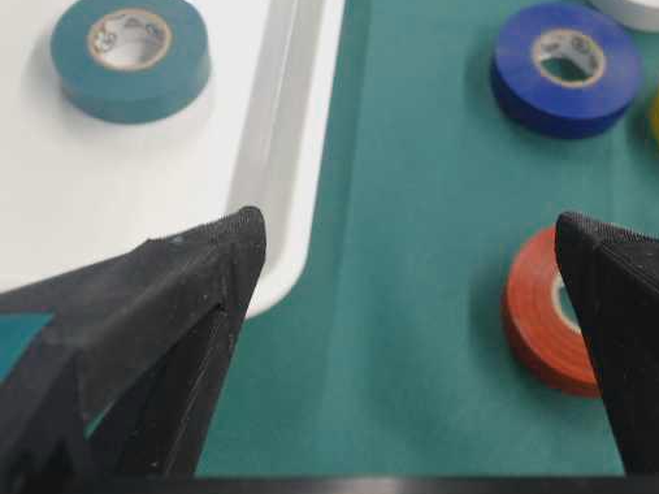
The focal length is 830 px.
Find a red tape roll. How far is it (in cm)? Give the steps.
Pixel: (547, 345)
Opposite edges: (521, 249), (560, 389)
Size in the image = √((560 - 521)² + (389 - 249)²) = 145 px
Actual size ≈ 6.0 cm
Distance from the camera = focal length · actual size / size in the image = 830 · 6.0 / 145 = 34.3 cm
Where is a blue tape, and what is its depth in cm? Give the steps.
Pixel: (567, 111)
Opposite edges: (497, 42), (632, 99)
Size in the image = √((632 - 497)² + (99 - 42)²) = 147 px
Actual size ≈ 7.2 cm
Distance from the camera = focal length · actual size / size in the image = 830 · 7.2 / 147 = 40.7 cm
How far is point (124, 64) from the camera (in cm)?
39.4
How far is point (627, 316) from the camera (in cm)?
13.0
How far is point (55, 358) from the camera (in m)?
0.09
